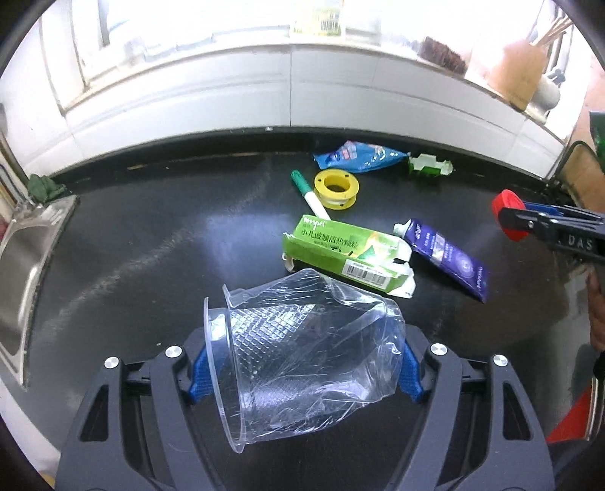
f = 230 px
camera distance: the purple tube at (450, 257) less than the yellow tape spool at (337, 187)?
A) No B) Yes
B
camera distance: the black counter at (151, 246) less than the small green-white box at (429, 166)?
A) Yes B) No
A
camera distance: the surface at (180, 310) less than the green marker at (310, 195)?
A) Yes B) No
A
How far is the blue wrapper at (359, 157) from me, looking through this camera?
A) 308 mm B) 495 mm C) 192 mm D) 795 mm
A
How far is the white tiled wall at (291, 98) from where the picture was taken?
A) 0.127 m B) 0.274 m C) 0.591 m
B
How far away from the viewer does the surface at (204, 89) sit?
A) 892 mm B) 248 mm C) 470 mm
B
